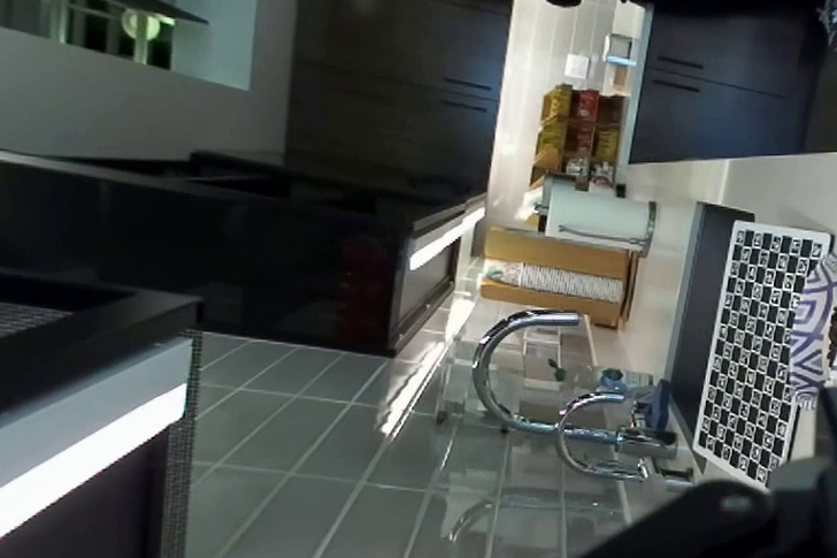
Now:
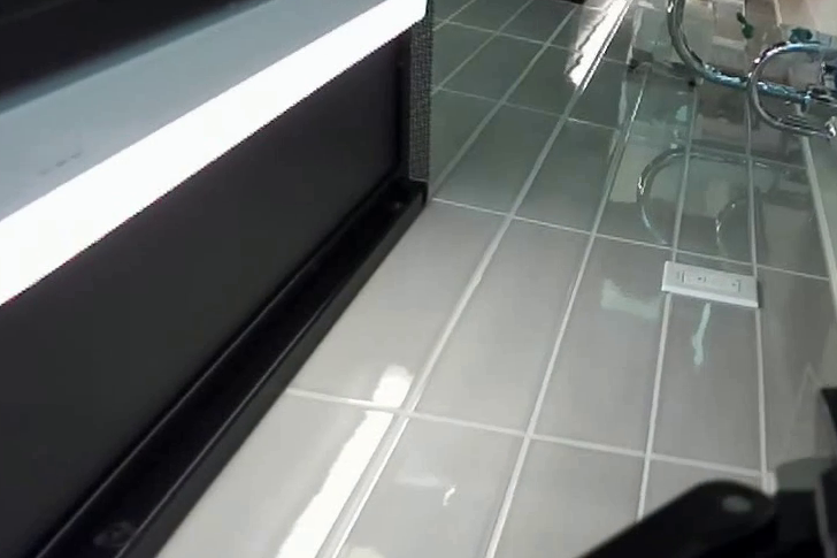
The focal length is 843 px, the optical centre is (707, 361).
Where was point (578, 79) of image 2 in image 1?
[387, 432]
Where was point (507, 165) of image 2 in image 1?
[289, 546]
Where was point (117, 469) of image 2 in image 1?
out of view
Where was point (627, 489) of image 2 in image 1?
out of view
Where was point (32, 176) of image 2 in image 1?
out of view
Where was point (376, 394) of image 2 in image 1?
out of view
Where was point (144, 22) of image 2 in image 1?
out of view
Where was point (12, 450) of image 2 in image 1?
out of view
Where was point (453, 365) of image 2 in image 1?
out of view
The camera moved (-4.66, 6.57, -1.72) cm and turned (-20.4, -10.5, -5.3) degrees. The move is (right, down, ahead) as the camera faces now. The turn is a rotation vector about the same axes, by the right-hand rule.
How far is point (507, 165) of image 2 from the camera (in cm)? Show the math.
Match in image 1: (289, 546)
Lens distortion: small
Without the rotation = (289, 546) rotated by (20.4, 10.5, 5.3) degrees = (470, 210)
Disparity in y = 210 − 165 = 45 px
Pixels from centre = 210 − 361 = -151 px
Depth = (focal length × move down − pixels from centre × move ahead) / disparity = (843 × 6.57 − (-151) × (-1.72)) / 45 = (5538.51 − 259.72) / 45 = 5278.79 / 45 = 117.3 cm
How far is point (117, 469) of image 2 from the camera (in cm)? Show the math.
Match in image 1: out of view, so can't triangulate
Depth by eye ≈ 52.7 cm
